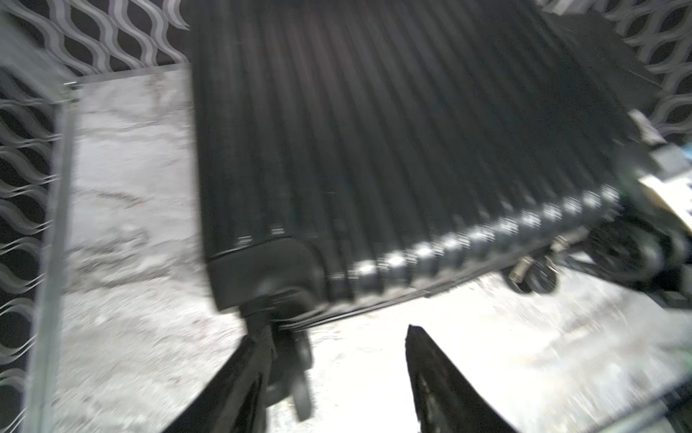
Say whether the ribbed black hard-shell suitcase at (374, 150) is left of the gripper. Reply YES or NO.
NO
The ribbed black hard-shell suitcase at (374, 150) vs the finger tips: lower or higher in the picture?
higher
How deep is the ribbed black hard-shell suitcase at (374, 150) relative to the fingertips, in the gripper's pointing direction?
11.1 centimeters
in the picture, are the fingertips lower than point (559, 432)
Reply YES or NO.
NO
